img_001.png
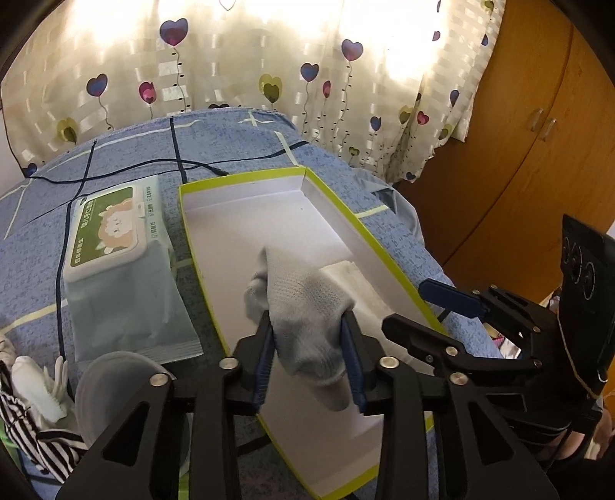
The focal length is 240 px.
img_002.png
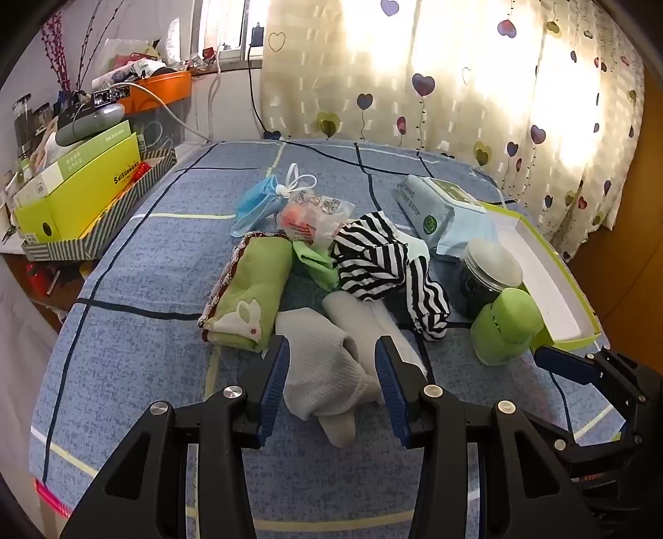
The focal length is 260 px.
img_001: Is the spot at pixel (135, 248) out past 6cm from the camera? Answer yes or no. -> yes
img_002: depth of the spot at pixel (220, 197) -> Around 33.5cm.
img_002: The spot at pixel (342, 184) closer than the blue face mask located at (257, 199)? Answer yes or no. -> no
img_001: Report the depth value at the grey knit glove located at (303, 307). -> Maybe 11.0cm.
